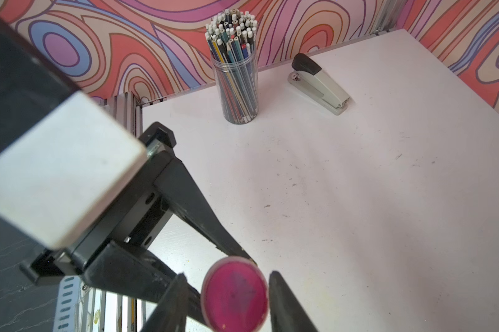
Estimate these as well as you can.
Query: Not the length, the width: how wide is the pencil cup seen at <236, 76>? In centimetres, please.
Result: 7.7 cm, roughly.
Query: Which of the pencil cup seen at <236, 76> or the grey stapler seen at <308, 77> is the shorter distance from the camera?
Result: The pencil cup sits closer.
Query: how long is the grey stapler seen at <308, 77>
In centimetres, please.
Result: around 14.5 cm
